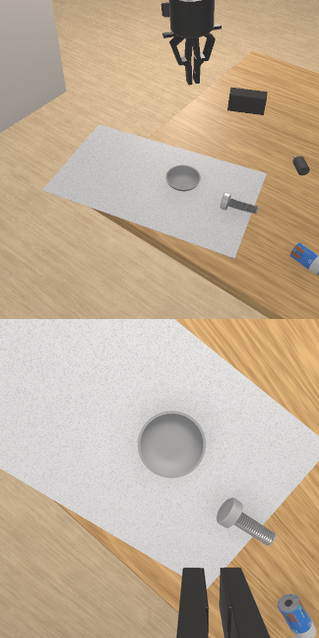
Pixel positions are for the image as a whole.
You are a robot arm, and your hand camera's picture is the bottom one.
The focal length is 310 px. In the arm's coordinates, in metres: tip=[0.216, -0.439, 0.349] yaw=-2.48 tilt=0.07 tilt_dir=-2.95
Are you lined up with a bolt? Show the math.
Bolt: at (245, 522)
Spot straight below the gripper: (177, 443)
Gap right in the image ≈ 0.081 m
Gap up in the image ≈ -0.097 m
Image right, in the arm's axes = (cos(yaw), sin(yaw)) = (cos(-2.48), sin(-2.48)) = (-0.789, -0.614)
Image up, in the arm's axes = (-sin(yaw), cos(yaw)) = (0.614, -0.789)
Move = gap right × image right + gap up × image up = 0.081 × (-0.789, -0.614) + (-0.097) × (0.614, -0.789) = (-0.123, 0.027) m
Target = tip + move = (0.216, -0.439) + (-0.123, 0.027) = (0.093, -0.412) m
Distance to move = √((-0.123)² + 0.027²) = 0.126 m
Lined up (within 0.02 m)? 0.126 ≥ 0.02, so no
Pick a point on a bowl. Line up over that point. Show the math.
Bowl: at (171, 444)
Spot straight below the gripper: (177, 443)
Gap right in the image ≈ -0.008 m
Gap up in the image ≈ -0.002 m
Image right, in the arm's axes = (cos(yaw), sin(yaw)) = (cos(-2.48), sin(-2.48)) = (-0.789, -0.614)
Image up, in the arm's axes = (-sin(yaw), cos(yaw)) = (0.614, -0.789)
Move = gap right × image right + gap up × image up = -0.008 × (-0.789, -0.614) + (-0.002) × (0.614, -0.789) = (0.005, 0.006) m
Target = tip + move = (0.216, -0.439) + (0.005, 0.006) = (0.221, -0.433) m
Distance to move = √(0.005² + 0.006²) = 0.008 m
Lined up already (within 0.02 m)? 0.008 < 0.02, so yes
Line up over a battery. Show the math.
Battery: at (296, 616)
Spot straight below the gripper: (177, 443)
Gap right in the image ≈ 0.161 m
Gap up in the image ≈ -0.244 m
Image right, in the arm's axes = (cos(yaw), sin(yaw)) = (cos(-2.48), sin(-2.48)) = (-0.789, -0.614)
Image up, in the arm's axes = (-sin(yaw), cos(yaw)) = (0.614, -0.789)
Move = gap right × image right + gap up × image up = 0.161 × (-0.789, -0.614) + (-0.244) × (0.614, -0.789) = (-0.277, 0.094) m
Target = tip + move = (0.216, -0.439) + (-0.277, 0.094) = (-0.061, -0.345) m
Distance to move = √((-0.277)² + 0.094²) = 0.293 m
Lined up already (within 0.02 m)? 0.293 ≥ 0.02, so no
